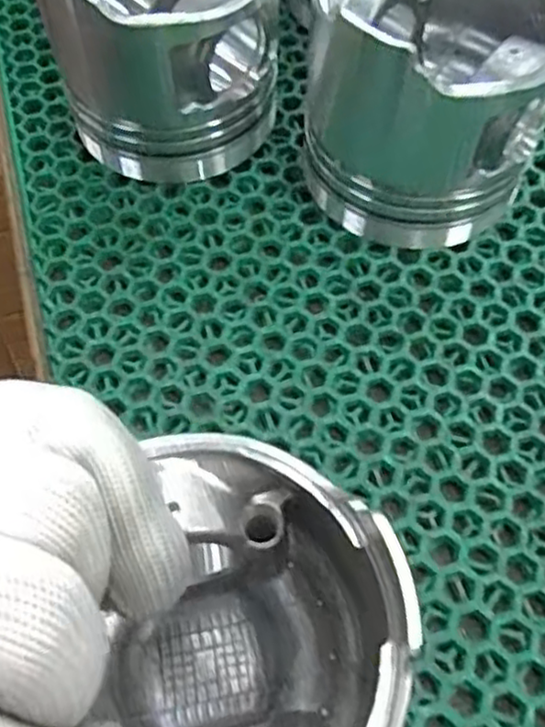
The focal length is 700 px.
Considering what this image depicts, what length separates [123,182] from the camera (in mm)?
299

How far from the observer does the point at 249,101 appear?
0.920 feet

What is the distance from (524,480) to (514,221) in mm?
111

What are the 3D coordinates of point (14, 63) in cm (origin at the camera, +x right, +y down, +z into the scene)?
(-12.4, -14.4, 33.5)

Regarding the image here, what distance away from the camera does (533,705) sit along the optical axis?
7.99 inches

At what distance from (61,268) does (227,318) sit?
0.231 feet

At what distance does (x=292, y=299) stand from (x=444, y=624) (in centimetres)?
12.7

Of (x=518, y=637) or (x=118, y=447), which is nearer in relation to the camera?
(x=118, y=447)

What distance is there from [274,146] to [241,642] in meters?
0.207

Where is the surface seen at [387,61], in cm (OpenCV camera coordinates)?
(3.8, -9.9, 23.0)

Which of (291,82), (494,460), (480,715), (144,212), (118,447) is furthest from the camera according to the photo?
(291,82)

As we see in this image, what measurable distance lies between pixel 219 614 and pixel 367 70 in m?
0.183

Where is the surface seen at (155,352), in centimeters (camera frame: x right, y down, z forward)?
(-4.4, -0.4, 26.2)

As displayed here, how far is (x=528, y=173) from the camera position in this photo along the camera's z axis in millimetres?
299

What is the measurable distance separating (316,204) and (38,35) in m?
0.170

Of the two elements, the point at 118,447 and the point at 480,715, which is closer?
the point at 118,447

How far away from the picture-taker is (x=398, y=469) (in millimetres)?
239

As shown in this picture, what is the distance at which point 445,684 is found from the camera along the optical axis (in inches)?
8.16

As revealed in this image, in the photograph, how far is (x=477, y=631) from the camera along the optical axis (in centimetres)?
21.7

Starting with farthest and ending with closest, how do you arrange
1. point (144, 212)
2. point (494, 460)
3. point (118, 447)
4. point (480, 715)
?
point (144, 212) → point (494, 460) → point (480, 715) → point (118, 447)

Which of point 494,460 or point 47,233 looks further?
point 47,233

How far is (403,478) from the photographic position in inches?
9.36

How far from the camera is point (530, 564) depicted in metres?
0.223
